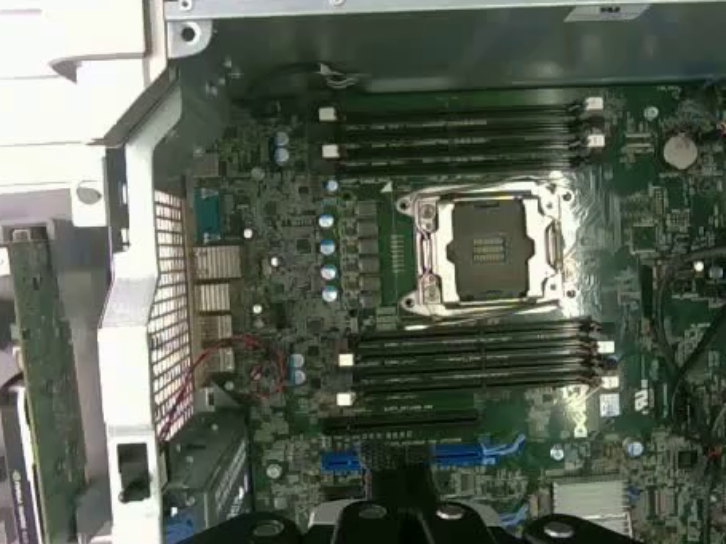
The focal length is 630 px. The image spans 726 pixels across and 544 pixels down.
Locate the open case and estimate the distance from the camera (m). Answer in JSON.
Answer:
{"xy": [500, 34], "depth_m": 0.264}

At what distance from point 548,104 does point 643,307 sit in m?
0.13

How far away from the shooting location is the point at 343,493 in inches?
14.29

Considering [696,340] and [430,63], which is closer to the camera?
[430,63]

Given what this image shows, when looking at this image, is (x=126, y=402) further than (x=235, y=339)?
No

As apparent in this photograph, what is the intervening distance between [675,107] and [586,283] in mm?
115

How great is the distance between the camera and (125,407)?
0.686ft

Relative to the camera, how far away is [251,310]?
35.5 cm

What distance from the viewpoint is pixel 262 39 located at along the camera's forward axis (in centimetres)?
24.2

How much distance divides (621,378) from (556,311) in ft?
0.18

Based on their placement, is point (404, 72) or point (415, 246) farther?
point (415, 246)

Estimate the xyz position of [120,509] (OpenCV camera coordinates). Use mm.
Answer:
(-81, 80, 210)

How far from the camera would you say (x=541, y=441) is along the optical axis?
364 mm

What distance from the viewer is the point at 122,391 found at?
0.685ft

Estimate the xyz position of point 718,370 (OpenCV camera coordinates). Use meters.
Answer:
(0.209, 0.058, 0.364)

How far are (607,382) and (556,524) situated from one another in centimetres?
27.1

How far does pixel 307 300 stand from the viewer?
1.178ft

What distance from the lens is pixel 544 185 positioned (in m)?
0.36
